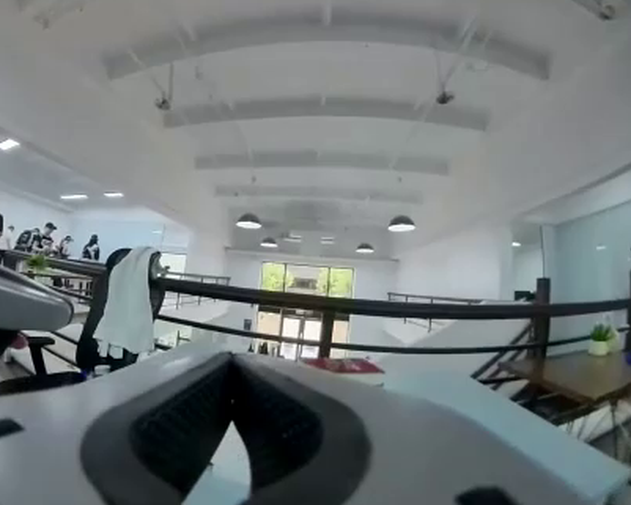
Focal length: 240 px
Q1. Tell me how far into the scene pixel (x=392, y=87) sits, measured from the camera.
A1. 3.10 m

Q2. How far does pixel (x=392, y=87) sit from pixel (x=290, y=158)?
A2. 2.44 m

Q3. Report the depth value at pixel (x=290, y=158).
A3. 4.82 m

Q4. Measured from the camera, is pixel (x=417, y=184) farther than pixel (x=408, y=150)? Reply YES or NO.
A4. YES

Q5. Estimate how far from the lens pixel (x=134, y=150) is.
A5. 2.91 m

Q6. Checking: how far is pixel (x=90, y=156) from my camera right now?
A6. 2.08 m

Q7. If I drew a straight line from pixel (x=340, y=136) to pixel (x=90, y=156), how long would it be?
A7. 4.13 m

